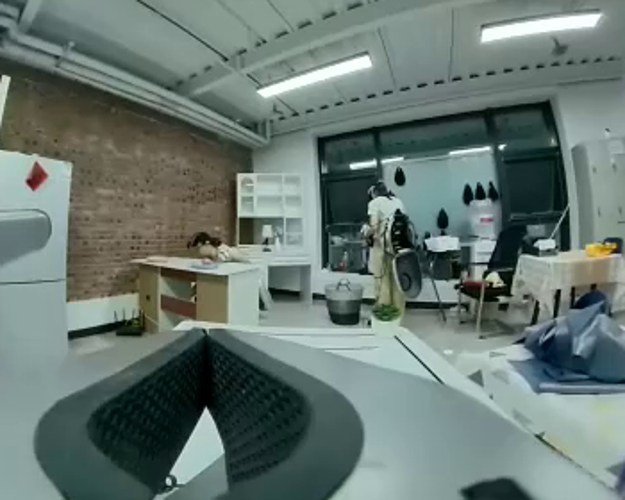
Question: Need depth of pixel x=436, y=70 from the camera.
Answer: 3.03m

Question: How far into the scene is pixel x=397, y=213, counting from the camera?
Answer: 2.67m

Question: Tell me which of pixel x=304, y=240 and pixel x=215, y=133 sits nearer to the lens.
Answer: pixel x=215, y=133

